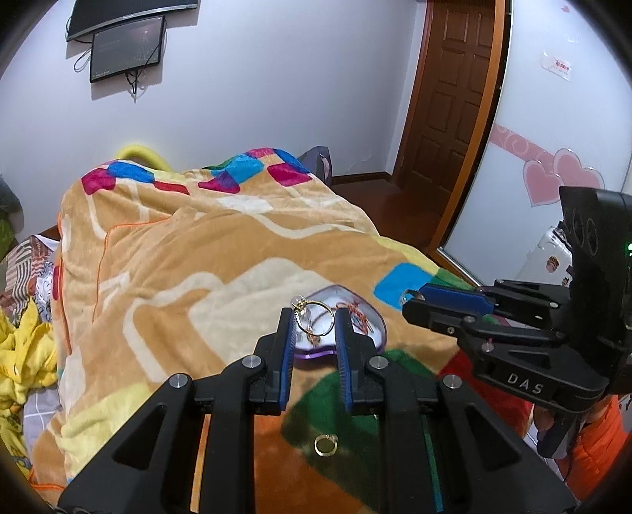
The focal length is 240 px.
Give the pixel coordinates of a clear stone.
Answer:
(298, 301)

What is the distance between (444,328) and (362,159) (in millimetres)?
2111

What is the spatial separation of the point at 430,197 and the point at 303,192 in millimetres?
1612

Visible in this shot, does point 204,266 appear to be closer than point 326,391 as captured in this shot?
No

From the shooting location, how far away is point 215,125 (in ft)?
3.88

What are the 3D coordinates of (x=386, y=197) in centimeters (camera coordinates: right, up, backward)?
(60.4, 49.7, -199.5)

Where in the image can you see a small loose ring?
[326,446]

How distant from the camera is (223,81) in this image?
1.03 meters

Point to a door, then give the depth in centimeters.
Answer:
(454,91), 133.4 centimeters

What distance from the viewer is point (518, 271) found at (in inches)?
34.83

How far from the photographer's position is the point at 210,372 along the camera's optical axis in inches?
8.02

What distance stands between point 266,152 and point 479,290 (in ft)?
2.47

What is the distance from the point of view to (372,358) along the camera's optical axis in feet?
0.27

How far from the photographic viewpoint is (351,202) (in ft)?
5.97

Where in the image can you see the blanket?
(221, 253)

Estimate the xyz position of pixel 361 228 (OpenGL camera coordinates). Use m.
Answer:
(0.113, 0.067, -0.606)

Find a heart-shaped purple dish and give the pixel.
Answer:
(377, 336)

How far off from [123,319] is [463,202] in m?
1.36

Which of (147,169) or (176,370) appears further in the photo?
(147,169)

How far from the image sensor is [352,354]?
0.09 metres

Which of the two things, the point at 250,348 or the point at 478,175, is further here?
the point at 478,175

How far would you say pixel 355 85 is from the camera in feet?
4.87
